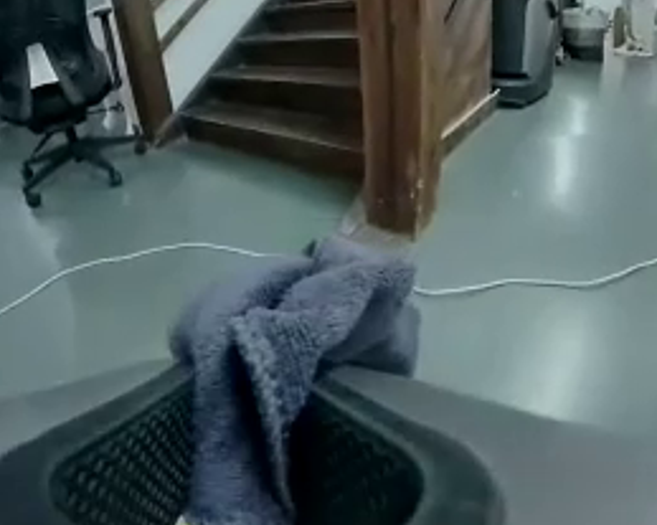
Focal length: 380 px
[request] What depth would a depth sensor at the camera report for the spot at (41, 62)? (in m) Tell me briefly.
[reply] It's about 1.02 m away.
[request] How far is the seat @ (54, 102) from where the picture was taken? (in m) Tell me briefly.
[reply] Roughly 1.12 m from the viewpoint.
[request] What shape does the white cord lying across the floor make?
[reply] a long, wavy line
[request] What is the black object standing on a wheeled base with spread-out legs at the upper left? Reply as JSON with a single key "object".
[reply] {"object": "office chair"}
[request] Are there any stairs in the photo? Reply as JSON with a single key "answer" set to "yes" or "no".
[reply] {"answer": "yes"}
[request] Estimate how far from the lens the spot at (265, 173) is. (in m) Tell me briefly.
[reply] 1.44 m.
